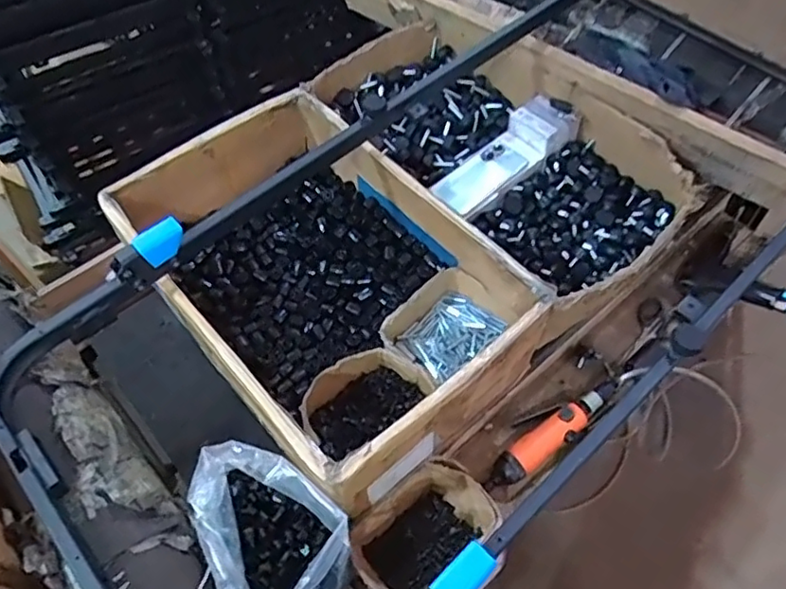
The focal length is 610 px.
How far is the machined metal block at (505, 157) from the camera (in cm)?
97.3
